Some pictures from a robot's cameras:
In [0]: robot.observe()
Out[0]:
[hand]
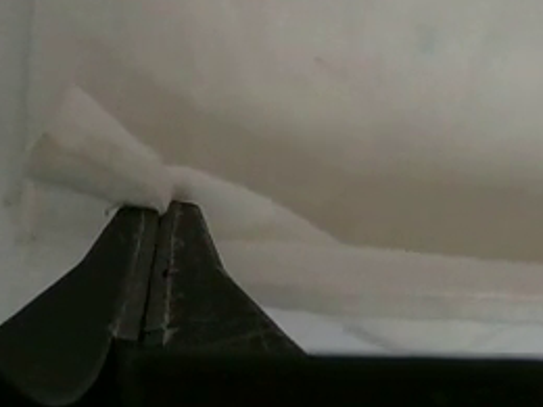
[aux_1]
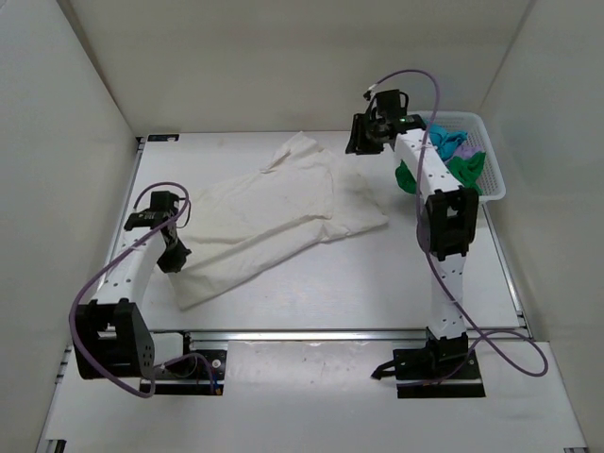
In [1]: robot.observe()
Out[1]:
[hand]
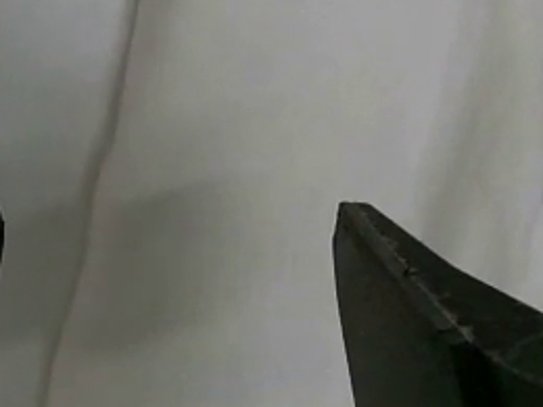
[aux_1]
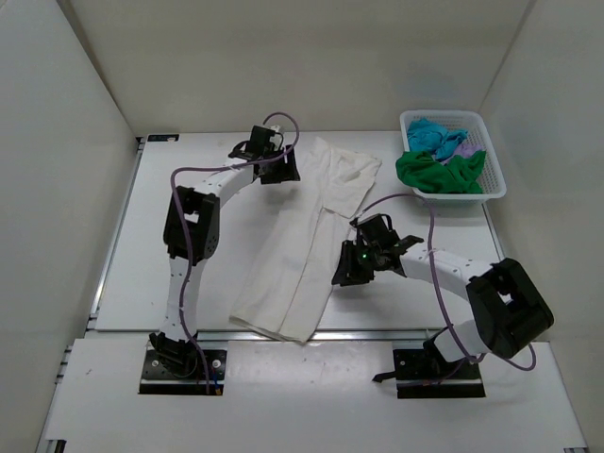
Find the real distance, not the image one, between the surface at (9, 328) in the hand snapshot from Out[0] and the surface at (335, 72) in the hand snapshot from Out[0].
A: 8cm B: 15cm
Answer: B
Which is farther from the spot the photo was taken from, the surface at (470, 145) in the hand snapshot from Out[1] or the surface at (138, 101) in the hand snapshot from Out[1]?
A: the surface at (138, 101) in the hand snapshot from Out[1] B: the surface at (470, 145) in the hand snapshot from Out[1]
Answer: B
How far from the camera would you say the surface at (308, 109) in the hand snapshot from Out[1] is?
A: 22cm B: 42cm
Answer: A
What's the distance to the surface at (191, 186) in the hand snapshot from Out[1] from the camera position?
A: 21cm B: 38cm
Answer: A
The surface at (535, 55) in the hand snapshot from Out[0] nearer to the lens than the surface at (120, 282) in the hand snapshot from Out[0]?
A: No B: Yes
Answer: A
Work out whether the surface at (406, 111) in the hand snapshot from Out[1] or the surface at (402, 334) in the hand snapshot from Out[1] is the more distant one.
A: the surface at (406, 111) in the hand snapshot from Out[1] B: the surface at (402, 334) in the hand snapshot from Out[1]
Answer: A
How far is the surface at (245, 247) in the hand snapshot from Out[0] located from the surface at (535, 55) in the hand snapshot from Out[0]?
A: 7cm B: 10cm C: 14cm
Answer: B
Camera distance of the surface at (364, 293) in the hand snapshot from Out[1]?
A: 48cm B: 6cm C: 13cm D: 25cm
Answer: C
